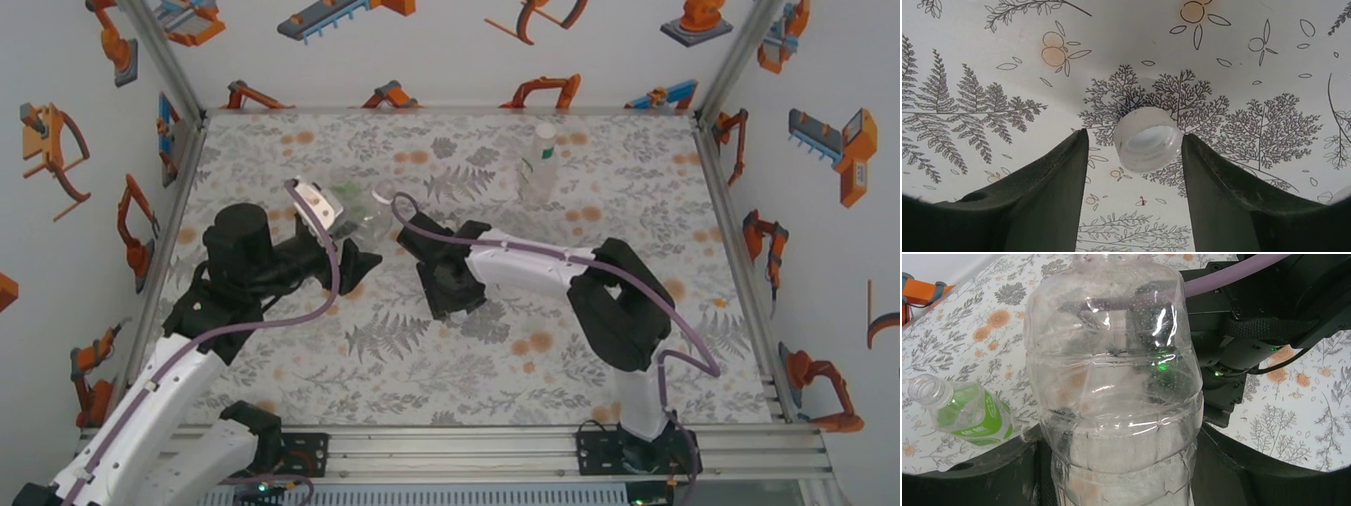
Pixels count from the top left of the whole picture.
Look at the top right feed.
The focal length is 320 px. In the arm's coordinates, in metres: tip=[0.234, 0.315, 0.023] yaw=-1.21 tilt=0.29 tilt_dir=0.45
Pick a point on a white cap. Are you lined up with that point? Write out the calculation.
White cap: at (1146, 138)
Spot straight below the gripper: (1134, 137)
Gap right in the image ≈ 0.006 m
Gap up in the image ≈ 0.001 m
Image right, in the arm's axes = (cos(yaw), sin(yaw)) = (cos(-1.21), sin(-1.21)) = (0.353, -0.936)
Image up, in the arm's axes = (-sin(yaw), cos(yaw)) = (0.936, 0.353)
Move = gap right × image right + gap up × image up = 0.006 × (0.353, -0.936) + 0.001 × (0.936, 0.353) = (0.003, -0.005) m
Goal = tip + move = (0.234, 0.315) + (0.003, -0.005) = (0.237, 0.310) m
Distance to move = √(0.003² + (-0.005)²) = 0.006 m
Lined up (within 0.02 m)? 0.006 < 0.02, so yes
